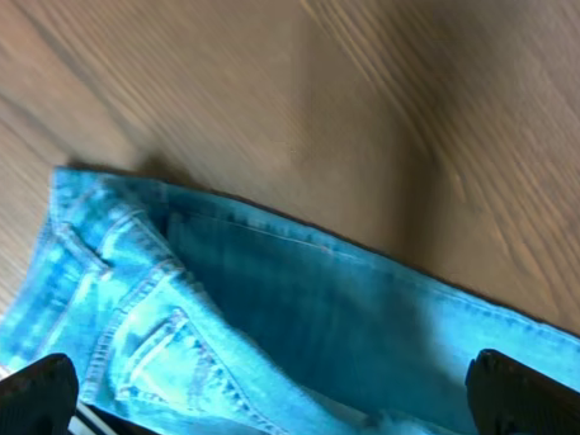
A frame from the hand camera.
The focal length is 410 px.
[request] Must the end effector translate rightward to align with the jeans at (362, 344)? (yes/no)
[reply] yes
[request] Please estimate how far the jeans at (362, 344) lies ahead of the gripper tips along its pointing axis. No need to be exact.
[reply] 24 cm
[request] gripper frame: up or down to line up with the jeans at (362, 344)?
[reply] down
